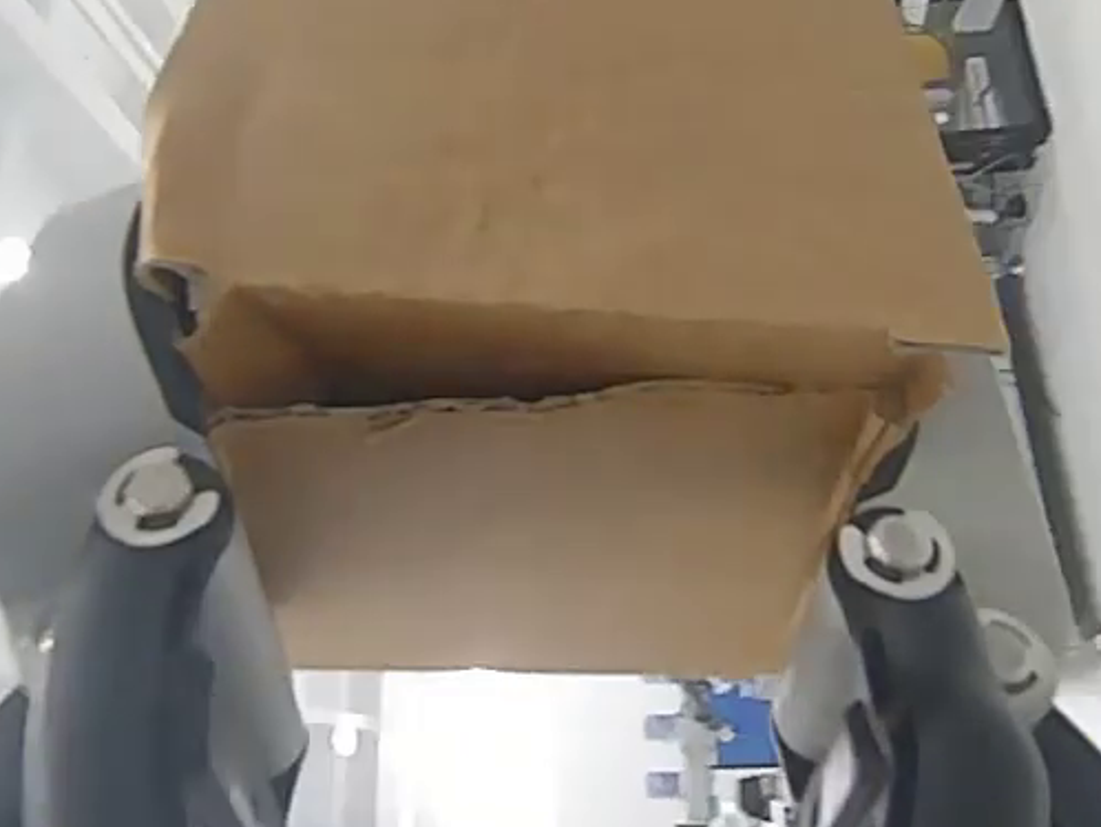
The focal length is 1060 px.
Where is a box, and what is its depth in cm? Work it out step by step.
Pixel: (560, 226)
Endpoints: (143, 260), (985, 279)
Size in the image = sqrt((985 - 143)^2 + (279 - 260)^2) = 842 px
Physical size: about 7.9 cm
Distance = focal length * physical size / size in the image = 1060 * 7.9 / 842 = 9.9 cm
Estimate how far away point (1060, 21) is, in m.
2.892
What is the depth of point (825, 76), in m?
0.116
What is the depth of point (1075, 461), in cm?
304.2
